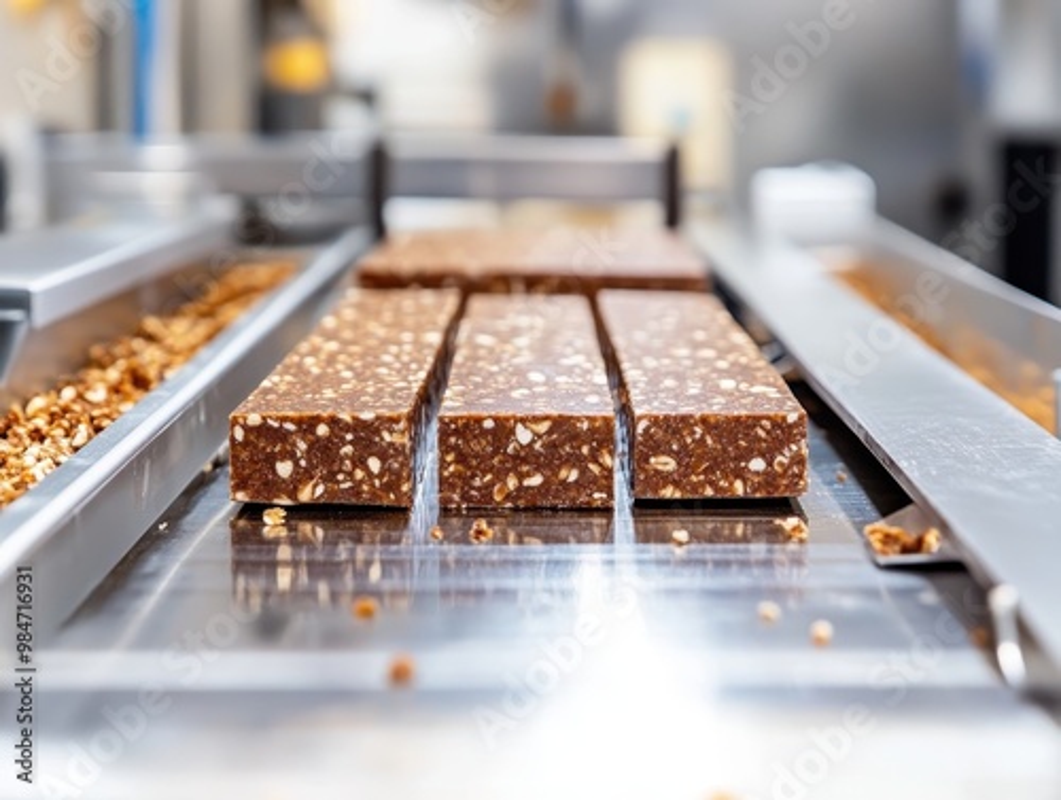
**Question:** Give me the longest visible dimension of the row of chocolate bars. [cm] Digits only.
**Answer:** 11.5

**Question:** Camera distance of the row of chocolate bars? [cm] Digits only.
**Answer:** 45.7

